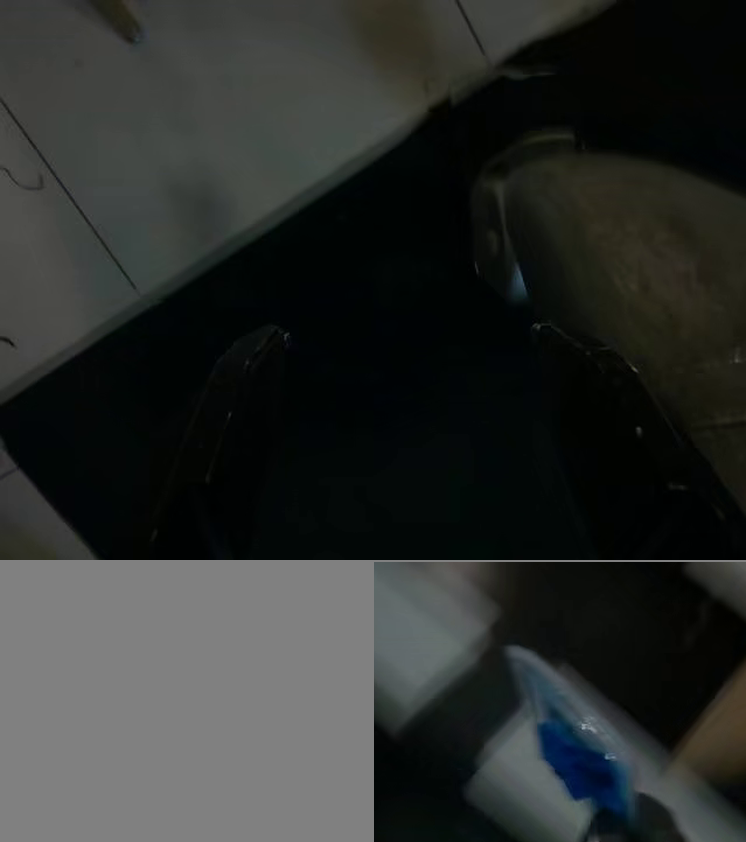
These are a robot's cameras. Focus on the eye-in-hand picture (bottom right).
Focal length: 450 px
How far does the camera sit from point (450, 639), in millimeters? It's roughly 928 millimeters from the lens.
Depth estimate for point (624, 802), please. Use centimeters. 9.0 centimeters from the camera.
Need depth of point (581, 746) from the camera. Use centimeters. It's about 10.7 centimeters away.
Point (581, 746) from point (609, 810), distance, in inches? Roughly 0.8 inches.
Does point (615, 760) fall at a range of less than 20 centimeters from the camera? yes
